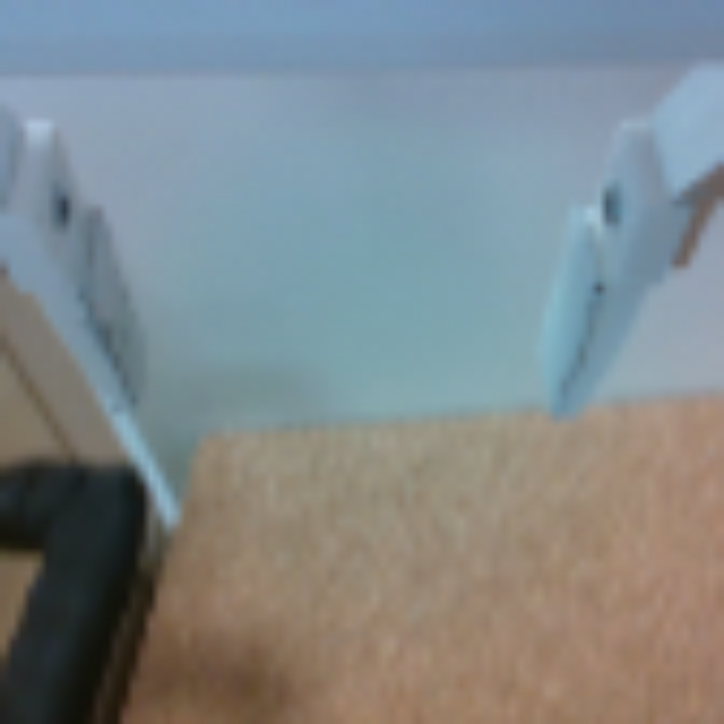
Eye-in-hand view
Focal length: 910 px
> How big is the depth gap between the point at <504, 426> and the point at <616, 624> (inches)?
Approx. 3.9 inches
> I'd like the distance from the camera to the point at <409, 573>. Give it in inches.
Approx. 18.1 inches
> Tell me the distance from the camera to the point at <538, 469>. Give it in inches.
Approx. 19.3 inches
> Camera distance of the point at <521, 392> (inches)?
Approx. 20.4 inches
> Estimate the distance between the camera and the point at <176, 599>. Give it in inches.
Approx. 18.7 inches
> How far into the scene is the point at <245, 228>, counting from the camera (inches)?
Approx. 18.1 inches
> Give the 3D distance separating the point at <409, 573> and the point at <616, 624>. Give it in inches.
Approx. 4.1 inches
